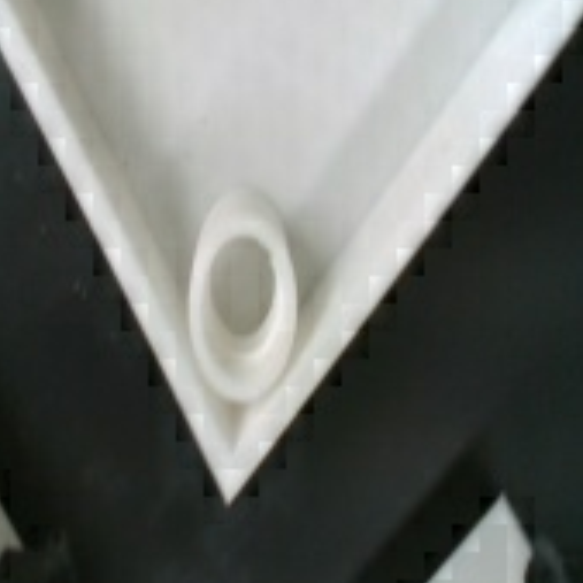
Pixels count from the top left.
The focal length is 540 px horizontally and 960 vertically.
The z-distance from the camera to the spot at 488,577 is 0.20 m.
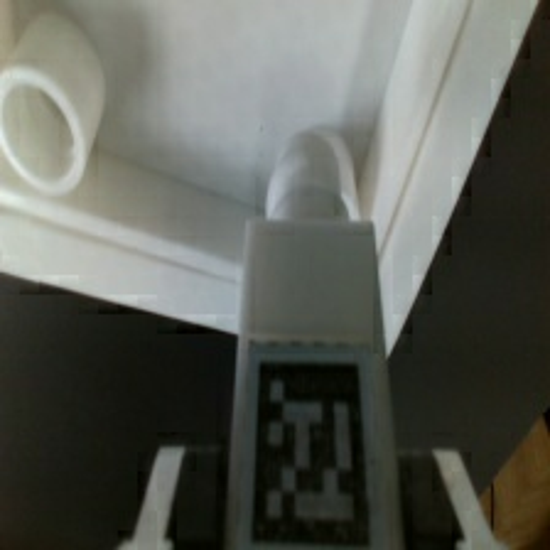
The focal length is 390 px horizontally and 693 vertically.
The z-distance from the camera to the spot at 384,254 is 0.17 m.
